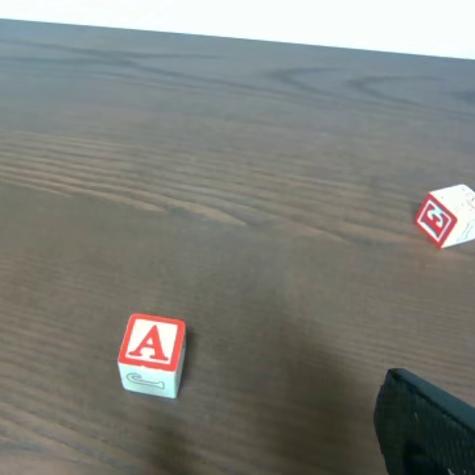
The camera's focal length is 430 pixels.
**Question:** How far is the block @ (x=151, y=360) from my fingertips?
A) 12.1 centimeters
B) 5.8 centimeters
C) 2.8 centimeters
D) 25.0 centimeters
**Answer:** A

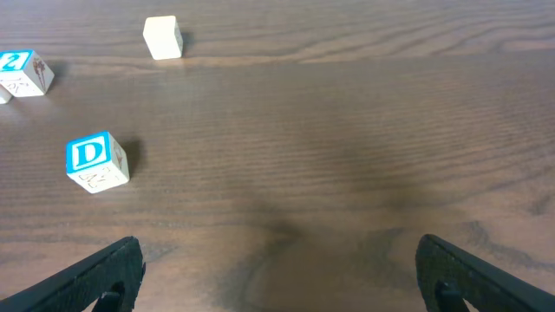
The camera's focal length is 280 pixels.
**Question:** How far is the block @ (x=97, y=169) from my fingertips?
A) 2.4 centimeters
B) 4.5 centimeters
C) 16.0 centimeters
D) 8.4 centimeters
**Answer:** C

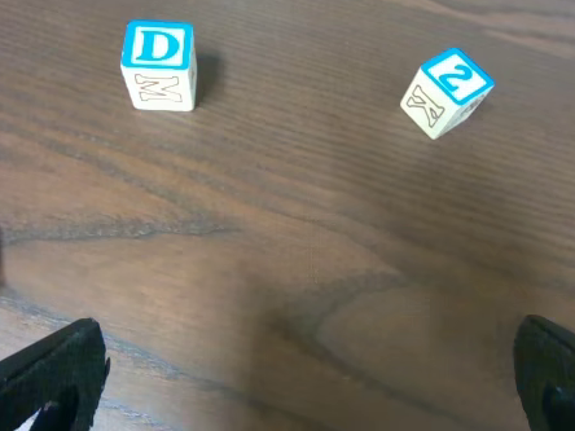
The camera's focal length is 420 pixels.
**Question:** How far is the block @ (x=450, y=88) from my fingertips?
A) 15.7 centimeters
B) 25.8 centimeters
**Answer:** A

